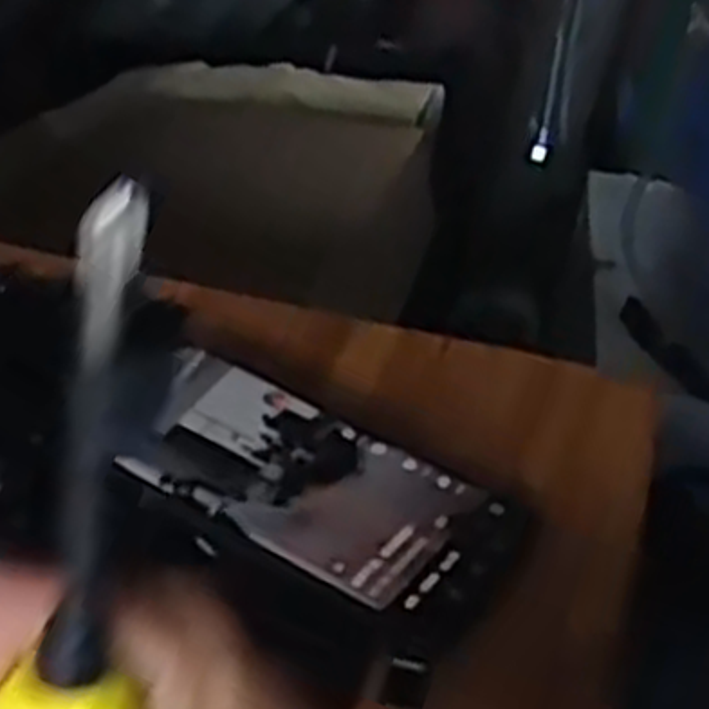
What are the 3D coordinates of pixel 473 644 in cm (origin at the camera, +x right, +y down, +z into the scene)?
(3.8, 9.2, 43.7)

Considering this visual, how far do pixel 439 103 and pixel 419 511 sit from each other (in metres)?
0.870

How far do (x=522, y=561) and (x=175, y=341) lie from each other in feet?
0.550

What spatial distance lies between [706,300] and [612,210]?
252 mm

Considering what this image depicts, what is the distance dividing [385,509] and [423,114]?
2.875 feet

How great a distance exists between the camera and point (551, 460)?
1.760ft

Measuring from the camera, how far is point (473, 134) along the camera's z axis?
1.324 metres

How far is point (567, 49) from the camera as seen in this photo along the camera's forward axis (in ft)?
4.035

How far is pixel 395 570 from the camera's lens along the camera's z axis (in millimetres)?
451

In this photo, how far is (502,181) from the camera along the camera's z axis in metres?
1.348

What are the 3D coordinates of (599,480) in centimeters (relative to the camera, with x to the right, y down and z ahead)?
(9.4, 4.8, 52.1)

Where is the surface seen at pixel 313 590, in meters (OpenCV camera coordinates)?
(-0.013, 0.076, 0.441)

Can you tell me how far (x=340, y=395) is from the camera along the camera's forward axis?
0.531 m

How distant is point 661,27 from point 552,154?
7.62 inches

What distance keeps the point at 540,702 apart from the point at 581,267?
2.678ft

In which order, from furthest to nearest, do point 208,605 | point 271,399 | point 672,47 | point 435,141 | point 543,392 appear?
1. point 435,141
2. point 672,47
3. point 543,392
4. point 271,399
5. point 208,605

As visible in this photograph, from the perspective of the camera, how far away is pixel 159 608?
252 millimetres

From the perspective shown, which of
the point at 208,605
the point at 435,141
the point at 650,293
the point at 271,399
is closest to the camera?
the point at 208,605

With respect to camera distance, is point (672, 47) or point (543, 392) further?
point (672, 47)

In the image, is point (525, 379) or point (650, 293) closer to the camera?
point (525, 379)

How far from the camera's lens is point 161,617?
252 mm

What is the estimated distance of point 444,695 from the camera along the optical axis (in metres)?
0.422
